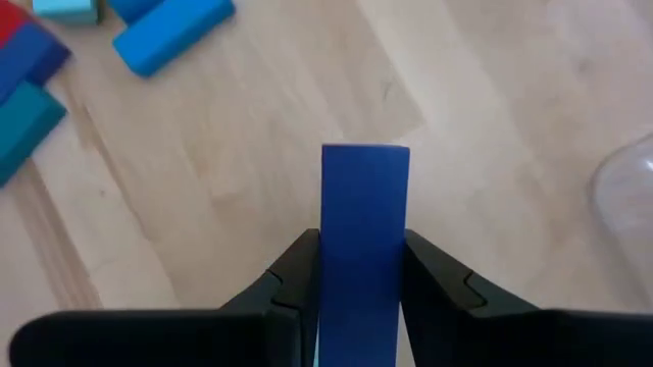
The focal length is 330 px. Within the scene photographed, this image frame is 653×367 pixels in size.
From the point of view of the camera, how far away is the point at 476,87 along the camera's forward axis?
20.3cm

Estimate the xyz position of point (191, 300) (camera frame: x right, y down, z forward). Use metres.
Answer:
(-0.088, 0.072, 0.209)

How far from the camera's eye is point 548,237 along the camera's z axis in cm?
19.7

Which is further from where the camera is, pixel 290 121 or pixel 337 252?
pixel 290 121

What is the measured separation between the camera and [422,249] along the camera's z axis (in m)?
0.087

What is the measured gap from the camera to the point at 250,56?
8.36 inches

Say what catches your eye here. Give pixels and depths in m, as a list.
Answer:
- blue bar (364,224): 0.093 m

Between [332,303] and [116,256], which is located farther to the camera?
[116,256]

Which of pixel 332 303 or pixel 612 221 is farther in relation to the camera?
pixel 612 221

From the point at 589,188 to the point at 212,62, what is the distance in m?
0.246

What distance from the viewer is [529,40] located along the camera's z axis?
0.202 meters

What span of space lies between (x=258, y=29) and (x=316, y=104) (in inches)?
2.47

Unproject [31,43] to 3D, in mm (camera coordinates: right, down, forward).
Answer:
(-187, -90, 206)

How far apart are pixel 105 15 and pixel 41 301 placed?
19.4cm

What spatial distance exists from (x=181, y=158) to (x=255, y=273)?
88 millimetres

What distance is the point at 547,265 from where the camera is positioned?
0.196m

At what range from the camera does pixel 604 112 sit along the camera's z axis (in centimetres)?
19.7

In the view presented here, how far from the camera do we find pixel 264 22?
0.698 ft
